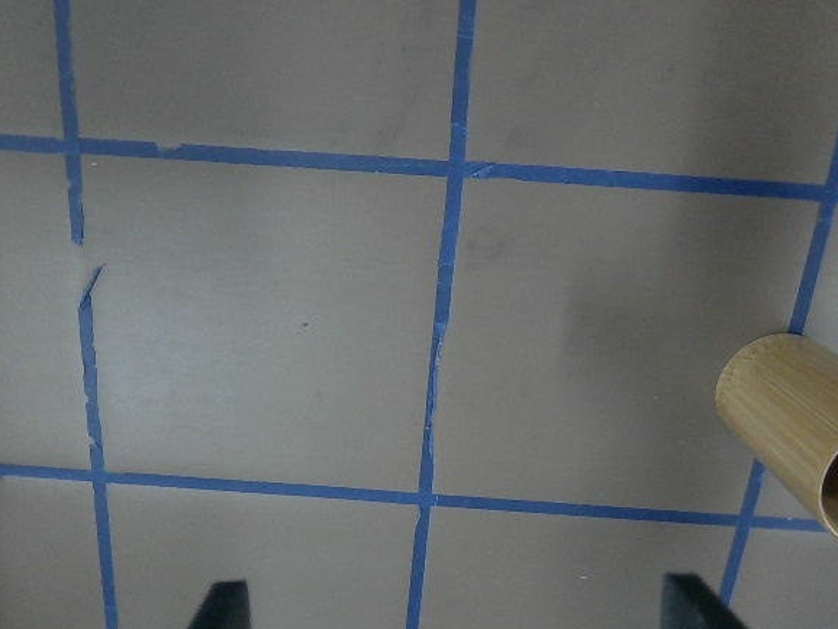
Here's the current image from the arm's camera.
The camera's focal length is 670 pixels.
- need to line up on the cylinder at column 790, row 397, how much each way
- Right 21.4 cm / up 0.8 cm
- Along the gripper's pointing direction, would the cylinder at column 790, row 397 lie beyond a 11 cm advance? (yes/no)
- Yes
